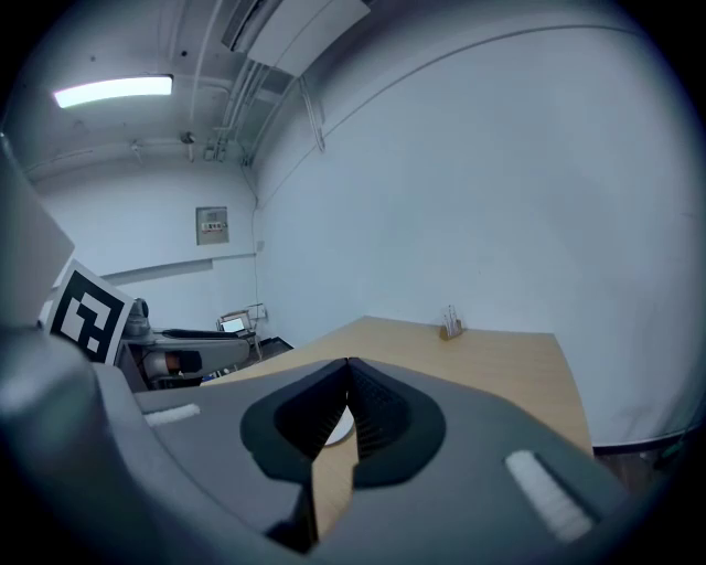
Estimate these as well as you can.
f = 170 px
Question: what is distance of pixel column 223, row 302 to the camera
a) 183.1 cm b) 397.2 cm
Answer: a)

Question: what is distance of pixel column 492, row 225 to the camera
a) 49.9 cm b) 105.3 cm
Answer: a)

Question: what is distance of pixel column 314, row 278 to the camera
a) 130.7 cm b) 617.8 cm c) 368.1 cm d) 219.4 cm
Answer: a)

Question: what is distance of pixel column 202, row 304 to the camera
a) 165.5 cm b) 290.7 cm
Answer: a)

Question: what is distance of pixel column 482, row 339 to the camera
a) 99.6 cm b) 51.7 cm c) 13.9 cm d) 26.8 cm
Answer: b)

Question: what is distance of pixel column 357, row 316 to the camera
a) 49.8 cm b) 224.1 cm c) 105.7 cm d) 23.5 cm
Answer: c)

